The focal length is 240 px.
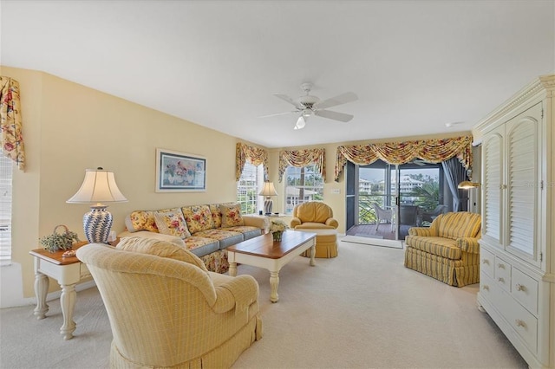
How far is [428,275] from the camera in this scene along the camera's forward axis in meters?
3.45

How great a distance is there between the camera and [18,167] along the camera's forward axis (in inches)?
96.4

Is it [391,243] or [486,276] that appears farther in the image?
[391,243]

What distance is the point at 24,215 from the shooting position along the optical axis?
249 cm

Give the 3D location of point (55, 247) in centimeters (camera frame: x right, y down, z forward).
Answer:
(-207, 59, 221)

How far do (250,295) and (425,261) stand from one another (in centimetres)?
296

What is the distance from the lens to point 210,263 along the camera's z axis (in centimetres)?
334

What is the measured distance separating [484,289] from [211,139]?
15.5 feet

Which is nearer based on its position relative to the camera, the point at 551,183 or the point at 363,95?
the point at 551,183

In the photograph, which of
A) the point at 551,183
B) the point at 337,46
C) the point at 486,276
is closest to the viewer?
the point at 551,183

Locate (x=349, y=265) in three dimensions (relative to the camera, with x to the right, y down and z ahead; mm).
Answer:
(1207, 1352, 3928)

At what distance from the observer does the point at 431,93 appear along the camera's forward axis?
2955 mm

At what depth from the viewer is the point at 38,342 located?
6.27 feet

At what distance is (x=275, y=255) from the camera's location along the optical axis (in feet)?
8.86

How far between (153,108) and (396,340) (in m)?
4.21

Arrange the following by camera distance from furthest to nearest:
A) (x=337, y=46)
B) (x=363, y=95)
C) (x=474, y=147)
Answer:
(x=474, y=147), (x=363, y=95), (x=337, y=46)

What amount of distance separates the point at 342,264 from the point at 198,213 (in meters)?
2.60

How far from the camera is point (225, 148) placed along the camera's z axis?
530cm

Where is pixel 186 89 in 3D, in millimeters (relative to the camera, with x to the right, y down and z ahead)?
(-1134, -1177, 2922)

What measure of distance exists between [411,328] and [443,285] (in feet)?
4.59

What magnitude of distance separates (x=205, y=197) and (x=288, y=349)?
3.46 m

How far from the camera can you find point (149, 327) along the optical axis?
138 cm

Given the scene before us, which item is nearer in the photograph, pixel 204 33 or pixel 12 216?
pixel 204 33
